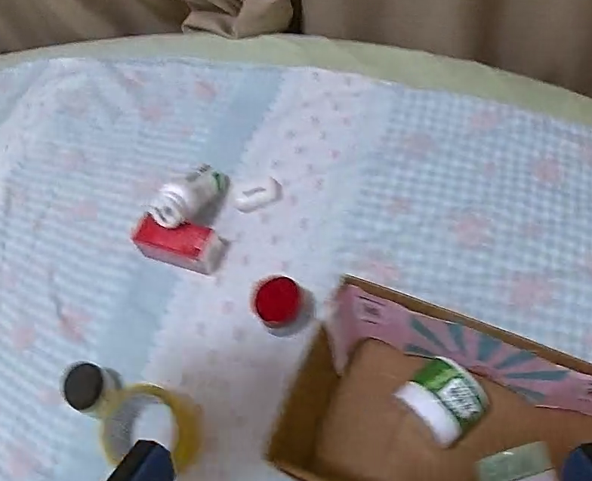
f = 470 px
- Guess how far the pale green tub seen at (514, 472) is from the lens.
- 30.7 cm.
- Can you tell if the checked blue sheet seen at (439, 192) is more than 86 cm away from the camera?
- No.
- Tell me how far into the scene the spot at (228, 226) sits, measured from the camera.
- Roughly 55.6 cm.
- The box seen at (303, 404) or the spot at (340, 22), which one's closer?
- The box seen at (303, 404), it seems.
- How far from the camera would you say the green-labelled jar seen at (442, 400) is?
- Around 35.3 cm.
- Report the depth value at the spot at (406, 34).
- Approximately 76.6 cm.
